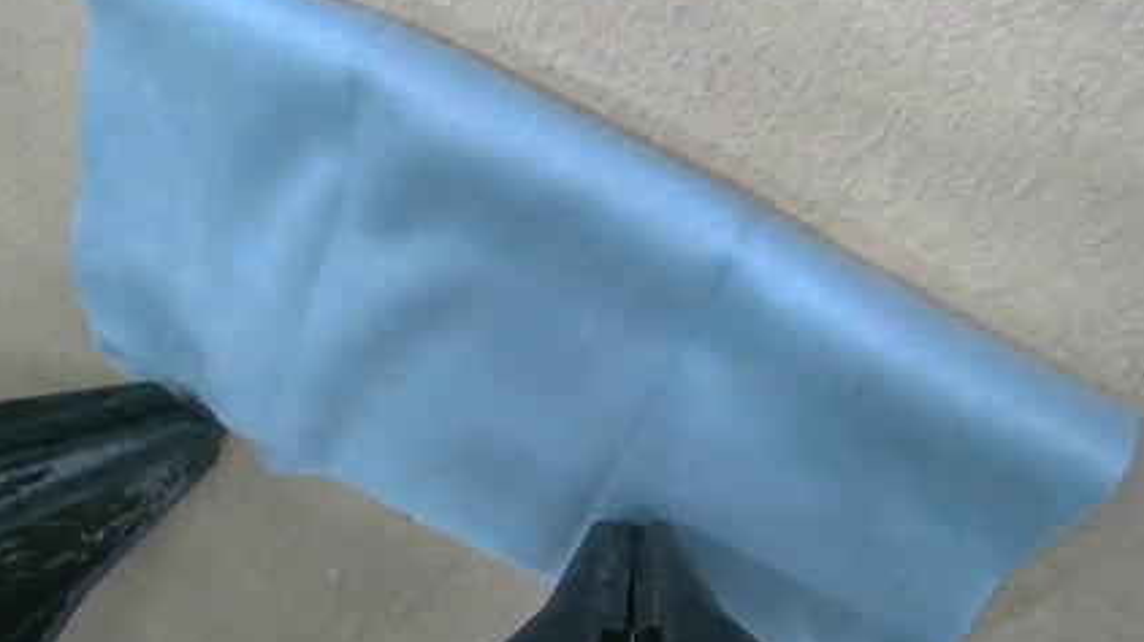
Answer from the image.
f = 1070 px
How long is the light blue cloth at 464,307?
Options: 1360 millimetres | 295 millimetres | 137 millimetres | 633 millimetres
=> 137 millimetres
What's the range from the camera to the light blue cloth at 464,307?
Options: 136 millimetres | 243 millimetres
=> 136 millimetres
